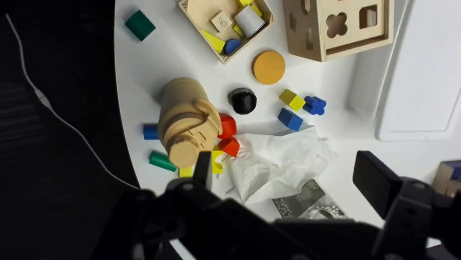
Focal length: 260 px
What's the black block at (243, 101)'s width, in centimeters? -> 5.4 cm.
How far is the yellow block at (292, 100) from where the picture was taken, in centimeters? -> 56.6 cm.
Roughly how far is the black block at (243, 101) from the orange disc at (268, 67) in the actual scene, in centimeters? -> 9.4 cm.
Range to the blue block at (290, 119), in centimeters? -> 58.4 cm.
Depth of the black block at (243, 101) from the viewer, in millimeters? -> 558 mm.
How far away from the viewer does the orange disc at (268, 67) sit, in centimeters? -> 57.3 cm.
